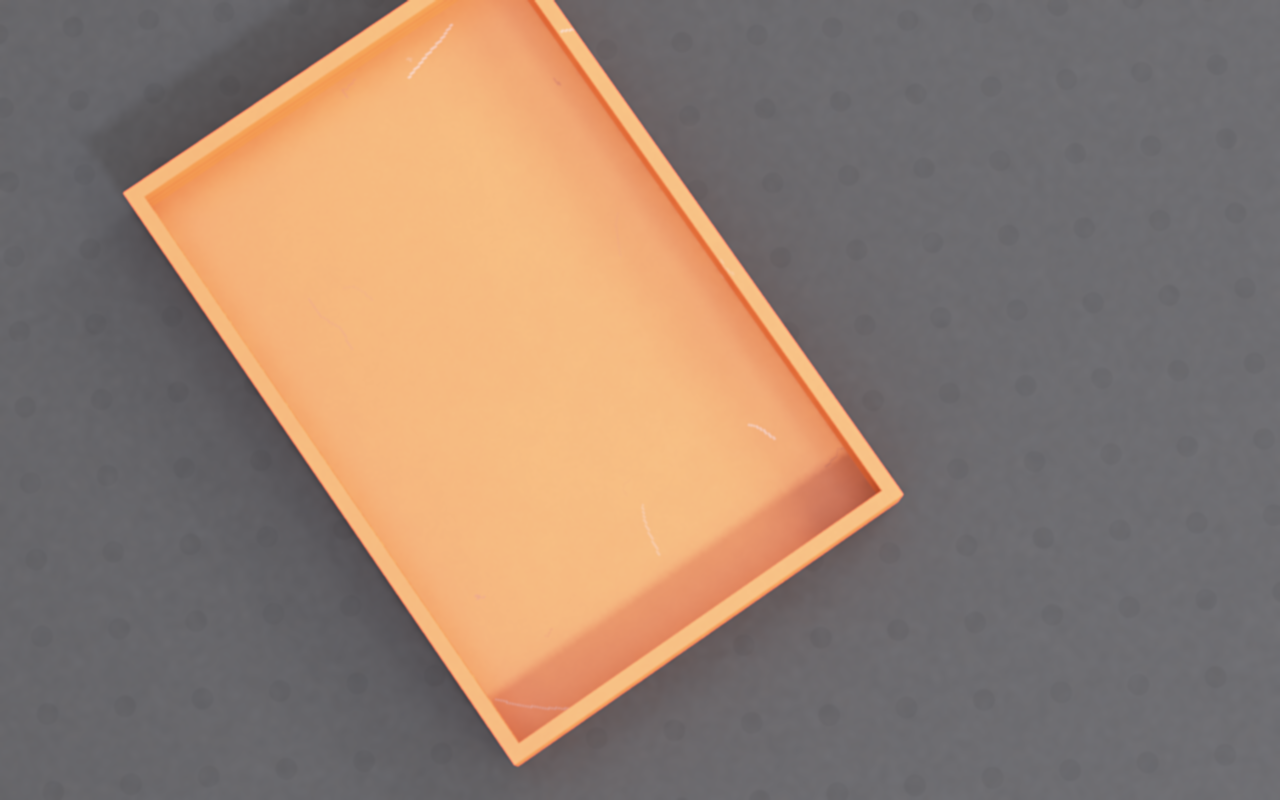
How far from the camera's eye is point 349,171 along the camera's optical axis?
481 millimetres

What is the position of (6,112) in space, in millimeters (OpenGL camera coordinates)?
(-97, 44, -485)

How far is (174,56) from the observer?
1.595ft

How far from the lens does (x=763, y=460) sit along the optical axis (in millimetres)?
475

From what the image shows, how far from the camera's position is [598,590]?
472 mm

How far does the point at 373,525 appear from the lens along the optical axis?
473 mm

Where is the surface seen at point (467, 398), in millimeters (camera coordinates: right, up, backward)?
(-26, 0, -476)

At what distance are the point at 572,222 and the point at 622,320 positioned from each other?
0.055 ft

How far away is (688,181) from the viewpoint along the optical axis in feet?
1.586

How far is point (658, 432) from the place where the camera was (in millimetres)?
475

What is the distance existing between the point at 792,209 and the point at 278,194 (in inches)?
3.08

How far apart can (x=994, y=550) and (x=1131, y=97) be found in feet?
0.240

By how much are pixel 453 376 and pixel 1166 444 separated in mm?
108

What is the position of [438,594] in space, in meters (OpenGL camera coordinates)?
(-0.030, -0.029, -0.472)

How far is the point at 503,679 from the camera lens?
0.470 metres

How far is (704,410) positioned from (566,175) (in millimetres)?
42

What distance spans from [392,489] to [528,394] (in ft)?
0.082

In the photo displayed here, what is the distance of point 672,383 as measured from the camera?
47.6 centimetres
